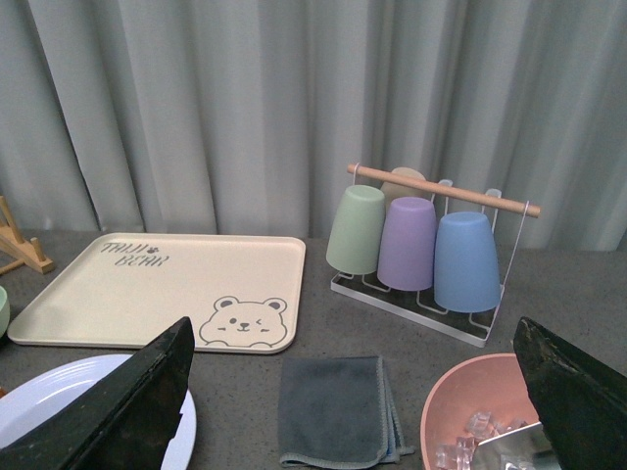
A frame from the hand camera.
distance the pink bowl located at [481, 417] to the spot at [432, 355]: 12 cm
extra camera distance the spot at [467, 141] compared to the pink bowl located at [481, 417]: 29 cm
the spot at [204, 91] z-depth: 63 cm
